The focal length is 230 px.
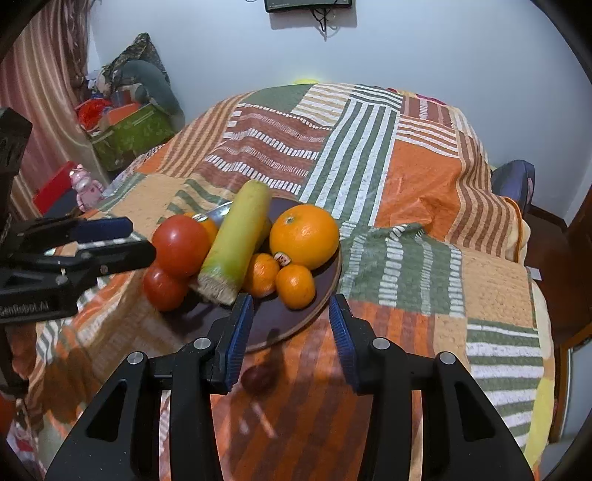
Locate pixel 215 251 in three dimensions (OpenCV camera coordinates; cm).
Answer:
(-5.4, 0.4, 16.1)

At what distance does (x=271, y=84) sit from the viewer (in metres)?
1.006

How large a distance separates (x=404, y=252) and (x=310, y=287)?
10.0 centimetres

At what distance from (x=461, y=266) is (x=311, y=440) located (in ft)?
0.676

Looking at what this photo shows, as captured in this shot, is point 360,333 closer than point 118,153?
Yes

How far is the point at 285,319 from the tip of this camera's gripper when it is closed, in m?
0.048

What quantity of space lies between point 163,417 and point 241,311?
13.7 centimetres

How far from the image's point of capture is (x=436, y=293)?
6.89 inches

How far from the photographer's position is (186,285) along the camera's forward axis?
0.185m

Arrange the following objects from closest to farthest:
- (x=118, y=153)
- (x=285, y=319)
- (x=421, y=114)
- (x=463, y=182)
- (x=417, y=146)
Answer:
(x=285, y=319), (x=463, y=182), (x=417, y=146), (x=421, y=114), (x=118, y=153)

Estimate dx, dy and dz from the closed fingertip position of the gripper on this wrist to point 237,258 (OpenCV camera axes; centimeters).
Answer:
(-3.8, -2.7, 3.3)

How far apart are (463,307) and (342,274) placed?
0.122 metres

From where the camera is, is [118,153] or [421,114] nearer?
[421,114]

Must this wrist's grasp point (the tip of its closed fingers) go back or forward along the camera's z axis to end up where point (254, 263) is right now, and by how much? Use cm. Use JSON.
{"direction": "forward", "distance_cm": 5.5}

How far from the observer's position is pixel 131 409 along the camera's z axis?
41mm

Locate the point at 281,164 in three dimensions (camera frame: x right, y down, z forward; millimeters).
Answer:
(-12, -121, 331)

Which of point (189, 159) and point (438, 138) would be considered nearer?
point (438, 138)

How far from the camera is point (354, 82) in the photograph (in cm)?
88.4

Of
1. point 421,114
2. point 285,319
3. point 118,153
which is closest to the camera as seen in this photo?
point 285,319

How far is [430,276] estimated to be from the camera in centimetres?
18.6

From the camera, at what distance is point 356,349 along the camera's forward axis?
0.249 feet

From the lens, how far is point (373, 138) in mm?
322

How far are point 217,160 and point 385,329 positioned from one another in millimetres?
317

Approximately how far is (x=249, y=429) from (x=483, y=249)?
34.5cm

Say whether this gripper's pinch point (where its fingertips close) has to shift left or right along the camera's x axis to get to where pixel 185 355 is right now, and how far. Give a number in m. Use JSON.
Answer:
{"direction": "left", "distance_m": 0.038}

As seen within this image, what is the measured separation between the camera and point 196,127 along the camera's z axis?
40.0 centimetres

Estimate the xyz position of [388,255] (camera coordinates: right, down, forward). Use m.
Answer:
(0.091, 0.009, 0.197)
